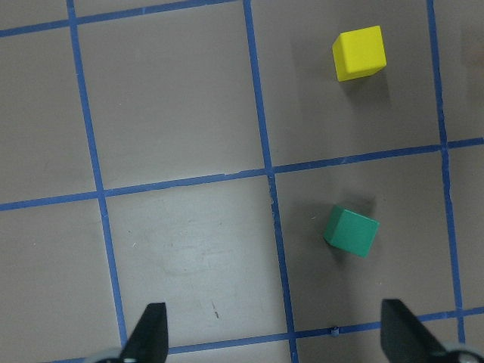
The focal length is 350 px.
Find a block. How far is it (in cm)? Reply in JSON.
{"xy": [358, 49], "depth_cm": 42.7}
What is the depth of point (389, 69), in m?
0.476
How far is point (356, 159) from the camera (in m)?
0.484
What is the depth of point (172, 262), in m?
0.497
